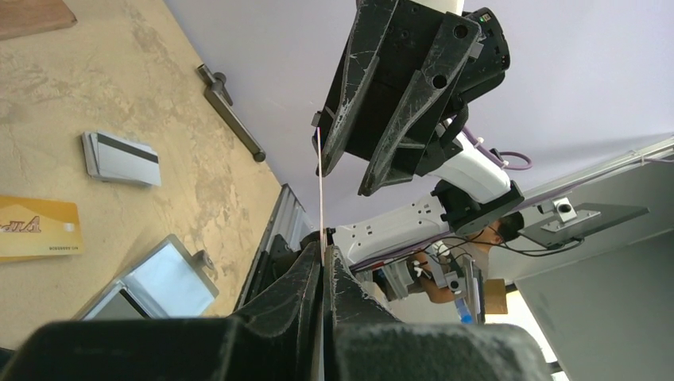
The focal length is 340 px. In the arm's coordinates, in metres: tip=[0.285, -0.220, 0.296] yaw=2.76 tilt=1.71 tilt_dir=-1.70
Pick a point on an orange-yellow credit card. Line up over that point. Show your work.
Orange-yellow credit card: pixel (40, 233)
Spot straight below the gripper: left of the picture
Offset right in the picture ~ -0.043 m, after correcting for the viewing angle (in raw pixels, the point is right of the landing spot)
Offset up in the picture ~ 0.127 m
Picture right, in the arm's axes = (cos(yaw), sin(yaw)) = (cos(2.76), sin(2.76)) = (-0.928, 0.372)
Picture up, in the arm's axes = (-sin(yaw), cos(yaw)) = (-0.372, -0.928)
Move = offset right * picture right + offset up * picture up = -0.043 * (-0.928, 0.372) + 0.127 * (-0.372, -0.928) = (-0.007, -0.134) m
Goal = tip + move = (0.285, -0.220) + (-0.007, -0.134) = (0.278, -0.354) m
Distance to move = sqrt((-0.007)**2 + (-0.134)**2) = 0.134 m
Lined up before moving (within 0.02 m)? 0.134 >= 0.02, so no
